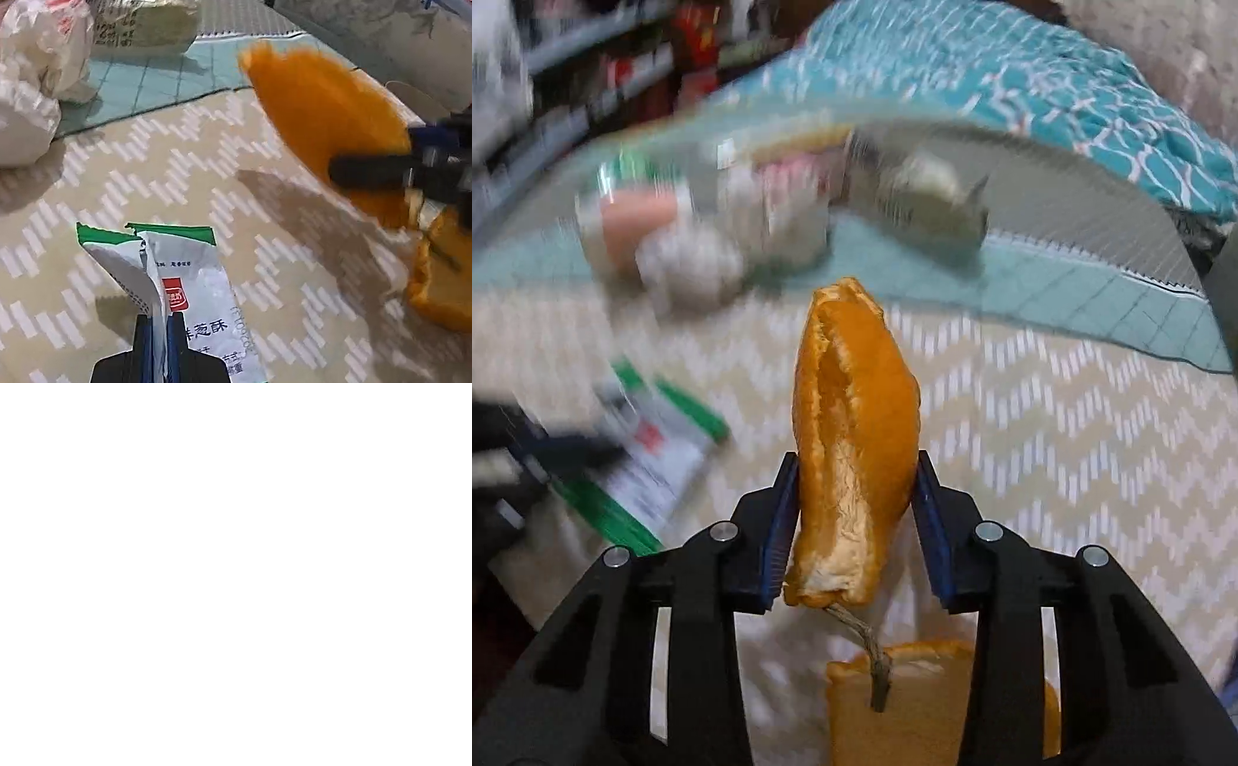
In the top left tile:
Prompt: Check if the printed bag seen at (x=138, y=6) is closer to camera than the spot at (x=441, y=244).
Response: nope

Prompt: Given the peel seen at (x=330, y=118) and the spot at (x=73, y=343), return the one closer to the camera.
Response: the spot at (x=73, y=343)

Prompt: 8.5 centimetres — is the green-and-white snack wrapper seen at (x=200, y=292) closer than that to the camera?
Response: nope

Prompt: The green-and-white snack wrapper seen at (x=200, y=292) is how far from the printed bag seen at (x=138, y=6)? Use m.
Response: 0.209 metres

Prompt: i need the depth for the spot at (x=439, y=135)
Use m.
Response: 0.172 metres

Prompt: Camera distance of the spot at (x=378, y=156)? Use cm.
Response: 15.3 centimetres

